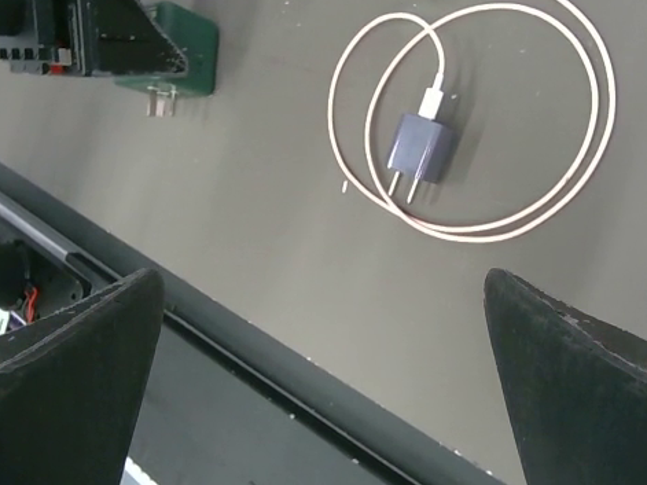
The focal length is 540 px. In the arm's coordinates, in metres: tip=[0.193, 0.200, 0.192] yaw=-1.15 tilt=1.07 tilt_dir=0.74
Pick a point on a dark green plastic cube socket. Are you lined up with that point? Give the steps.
Dark green plastic cube socket: at (191, 30)
Going straight down, the gripper lands at: (487, 273)
Gap right in the picture: about -0.207 m
Gap up in the picture: about 0.178 m
Picture right, in the arm's axes = (cos(yaw), sin(yaw)) = (cos(-1.15), sin(-1.15)) = (0.408, -0.913)
Picture up, in the arm's axes = (-sin(yaw), cos(yaw)) = (0.913, 0.408)
Move = gap right * picture right + gap up * picture up = -0.207 * (0.408, -0.913) + 0.178 * (0.913, 0.408) = (0.078, 0.262) m
New position = tip + move = (0.193, 0.200) + (0.078, 0.262) = (0.271, 0.462) m
Length of the move = sqrt(0.078^2 + 0.262^2) = 0.273 m
Lined up (within 0.02 m)? 0.273 >= 0.02, so no
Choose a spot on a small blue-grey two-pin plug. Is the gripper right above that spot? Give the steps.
Small blue-grey two-pin plug: at (423, 143)
Going straight down, the gripper lands at: (487, 273)
Gap right in the picture: about -0.026 m
Gap up in the picture: about 0.072 m
Picture right, in the arm's axes = (cos(yaw), sin(yaw)) = (cos(-1.15), sin(-1.15)) = (0.408, -0.913)
Picture up, in the arm's axes = (-sin(yaw), cos(yaw)) = (0.913, 0.408)
Move = gap right * picture right + gap up * picture up = -0.026 * (0.408, -0.913) + 0.072 * (0.913, 0.408) = (0.055, 0.053) m
New position = tip + move = (0.193, 0.200) + (0.055, 0.053) = (0.248, 0.253) m
Length of the move = sqrt(0.055^2 + 0.053^2) = 0.076 m
Lined up (within 0.02 m)? 0.076 >= 0.02, so no
